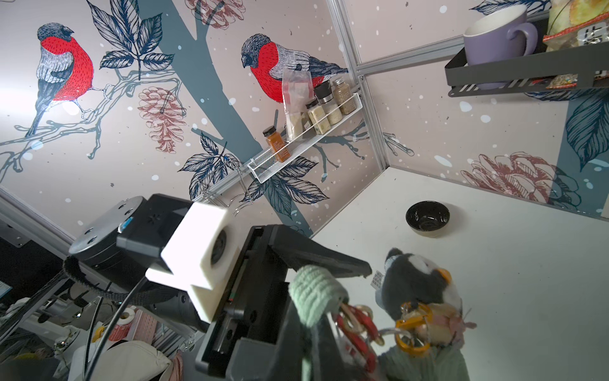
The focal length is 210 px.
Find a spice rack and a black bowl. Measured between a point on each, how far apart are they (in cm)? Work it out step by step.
Spice rack: pixel (265, 165), depth ≈ 72.0 cm
Black bowl: pixel (428, 215), depth ≈ 66.0 cm
Gap across the image ≈ 53.5 cm
Depth gap = 72.0 − 66.0 = 6.0 cm
Straight-line distance = √(gap across the image² + depth gap²) = √(53.5² + 6.0²) = 53.8 cm
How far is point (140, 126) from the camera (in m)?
0.58
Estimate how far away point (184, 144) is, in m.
0.65
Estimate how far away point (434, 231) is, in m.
0.60
